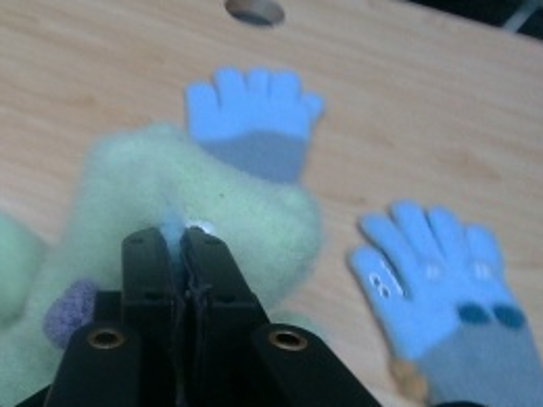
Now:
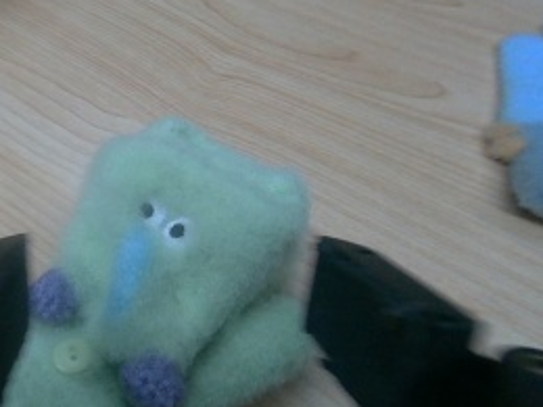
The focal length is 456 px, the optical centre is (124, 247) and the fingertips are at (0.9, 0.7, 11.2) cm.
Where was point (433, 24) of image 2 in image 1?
[144, 75]
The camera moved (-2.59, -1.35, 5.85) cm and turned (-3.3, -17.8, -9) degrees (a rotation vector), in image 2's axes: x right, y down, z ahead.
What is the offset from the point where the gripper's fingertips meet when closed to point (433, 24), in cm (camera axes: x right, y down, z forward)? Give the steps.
Match in image 1: (144, 75)
Lens distortion: small
Corrected for the turn = (144, 75) rotated by (3.3, 17.8, 9) degrees = (327, 47)
Disparity in x = 327 - 433 = -106 px
Pixels from centre = 327 - 124 = 203 px
Depth = (focal length * move right - pixels from centre * move ahead) / disparity = (456 * (-2.59) - 203 * 5.85) / (-106) = (-1181.04 - 1187.55) / (-106) = -2368.59 / (-106) = 22.3 cm
Right of the camera ~ 15.3 cm
Down from the camera ~ -11.1 cm
From the fingertips = (right, down, depth) - fingertips = (15.3, -11.1, 22.3) - (0.9, 0.7, 11.2) = (14.4, -11.8, 11.1) cm
If I closed now, would that point be between the fingertips? no
